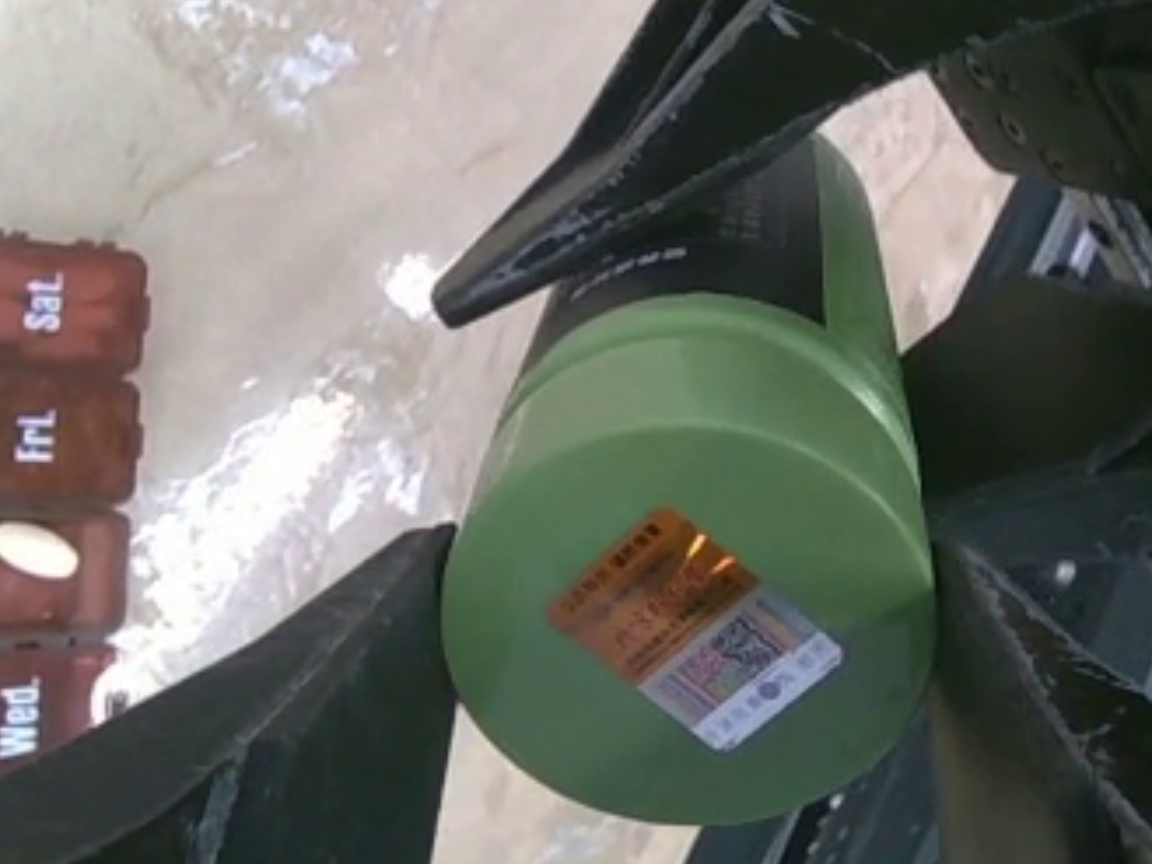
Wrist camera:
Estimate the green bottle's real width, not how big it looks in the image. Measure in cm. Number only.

4.5

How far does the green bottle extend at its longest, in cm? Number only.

6.5

